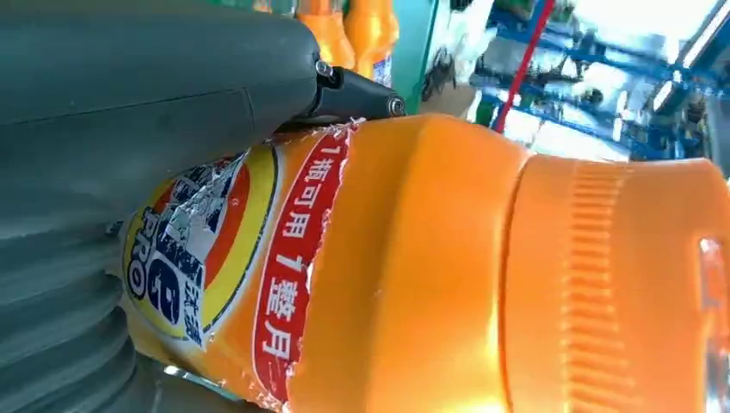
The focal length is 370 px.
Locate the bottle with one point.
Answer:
(482, 275)

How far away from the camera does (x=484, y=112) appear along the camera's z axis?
2.75m
